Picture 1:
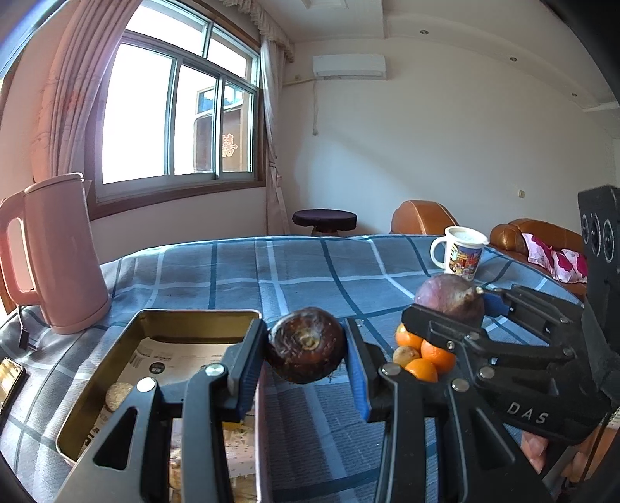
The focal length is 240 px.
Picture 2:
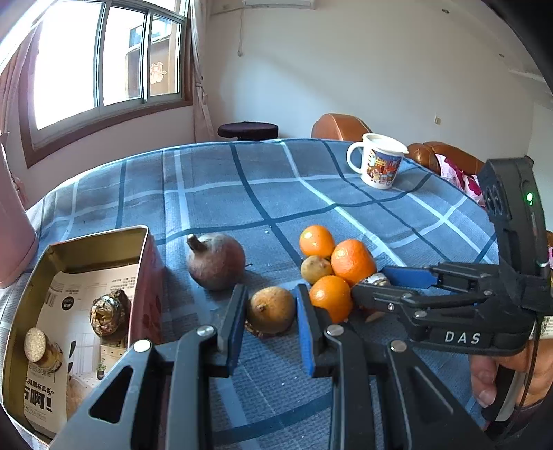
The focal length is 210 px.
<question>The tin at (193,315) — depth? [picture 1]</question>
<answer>The tin at (193,315) sits about 23.4 cm away.</answer>
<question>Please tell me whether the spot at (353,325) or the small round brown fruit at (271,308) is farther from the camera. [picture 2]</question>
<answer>The spot at (353,325) lies farther out.</answer>
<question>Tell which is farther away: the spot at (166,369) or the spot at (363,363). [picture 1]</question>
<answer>The farther one is the spot at (166,369).</answer>
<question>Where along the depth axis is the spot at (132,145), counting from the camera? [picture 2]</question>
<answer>Close to 118.9 cm.</answer>
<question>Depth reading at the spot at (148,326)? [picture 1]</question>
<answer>I'd say 22.9 cm.</answer>
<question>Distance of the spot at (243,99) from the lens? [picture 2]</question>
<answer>It's about 205.2 cm away.</answer>
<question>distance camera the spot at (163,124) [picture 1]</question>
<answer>The camera is 109.7 cm from the spot at (163,124).</answer>
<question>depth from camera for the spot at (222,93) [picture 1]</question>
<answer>Looks like 145.3 cm.</answer>
